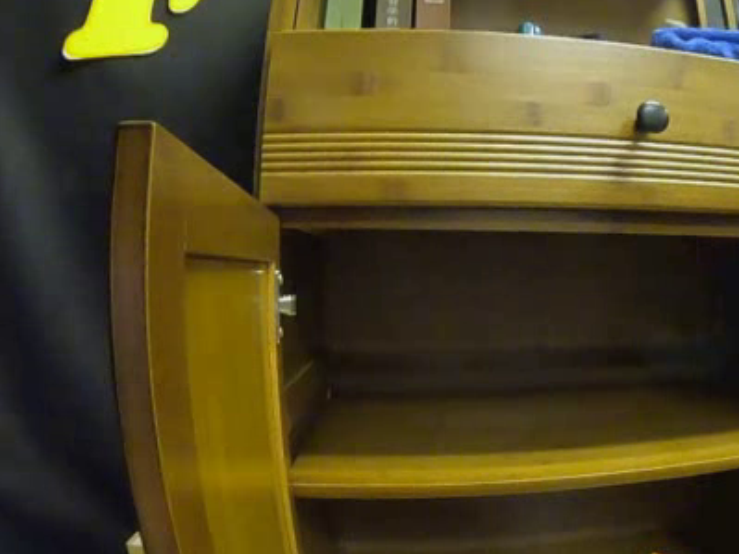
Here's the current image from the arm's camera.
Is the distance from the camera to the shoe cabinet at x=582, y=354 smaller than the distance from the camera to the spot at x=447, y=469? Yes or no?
no
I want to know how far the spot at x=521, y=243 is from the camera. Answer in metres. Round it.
Roughly 0.77 m from the viewpoint.
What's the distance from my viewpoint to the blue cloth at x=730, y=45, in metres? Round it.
That's 0.47 m.
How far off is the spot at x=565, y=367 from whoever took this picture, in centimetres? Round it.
Approximately 78 cm.
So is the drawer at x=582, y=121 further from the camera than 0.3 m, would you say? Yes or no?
yes
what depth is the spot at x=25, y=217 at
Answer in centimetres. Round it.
The depth is 80 cm.
